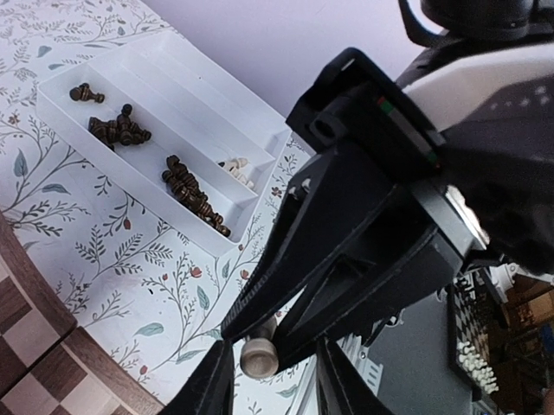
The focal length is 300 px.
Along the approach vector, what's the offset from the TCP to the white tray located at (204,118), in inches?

approximately 12.8 inches

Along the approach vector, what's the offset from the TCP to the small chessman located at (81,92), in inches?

approximately 9.1 inches

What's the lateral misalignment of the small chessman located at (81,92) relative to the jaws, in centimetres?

21.8 centimetres to the left

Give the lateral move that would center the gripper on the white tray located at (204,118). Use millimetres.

95 millimetres to the left

